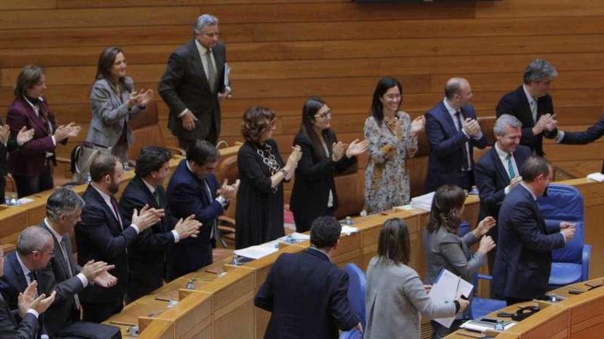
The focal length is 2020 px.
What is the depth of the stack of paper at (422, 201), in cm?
1284.7
